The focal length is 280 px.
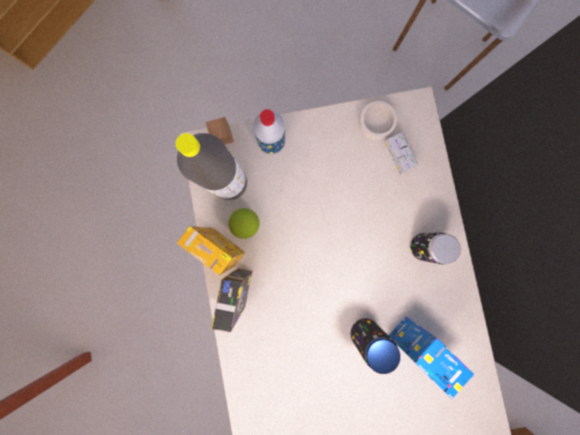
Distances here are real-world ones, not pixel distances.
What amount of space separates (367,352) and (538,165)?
636 mm

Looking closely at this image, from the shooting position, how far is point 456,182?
1055 mm

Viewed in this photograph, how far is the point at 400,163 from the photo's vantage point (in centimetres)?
69.6

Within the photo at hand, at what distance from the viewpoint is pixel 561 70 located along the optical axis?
617 millimetres

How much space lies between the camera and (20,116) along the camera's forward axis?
64.21 inches

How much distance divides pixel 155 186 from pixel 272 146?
120.5 centimetres

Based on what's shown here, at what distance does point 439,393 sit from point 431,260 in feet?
1.132

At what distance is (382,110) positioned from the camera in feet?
2.402

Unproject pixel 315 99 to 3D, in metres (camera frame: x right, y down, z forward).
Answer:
(0.150, -0.688, 1.651)

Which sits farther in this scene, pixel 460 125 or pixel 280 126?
pixel 460 125

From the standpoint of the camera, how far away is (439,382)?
0.549m

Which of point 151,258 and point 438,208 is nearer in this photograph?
point 438,208

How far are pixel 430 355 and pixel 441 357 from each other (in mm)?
21

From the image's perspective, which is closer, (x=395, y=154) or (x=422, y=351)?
(x=422, y=351)

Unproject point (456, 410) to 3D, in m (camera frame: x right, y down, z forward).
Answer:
(0.404, 0.468, 0.690)

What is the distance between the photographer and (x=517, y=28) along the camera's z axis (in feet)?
3.946

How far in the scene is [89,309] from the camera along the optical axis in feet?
5.149

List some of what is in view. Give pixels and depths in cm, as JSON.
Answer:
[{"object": "jar", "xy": [435, 247], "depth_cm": 60.8}, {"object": "box", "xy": [431, 356], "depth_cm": 55.2}, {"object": "bottle", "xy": [269, 131], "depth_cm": 59.5}]
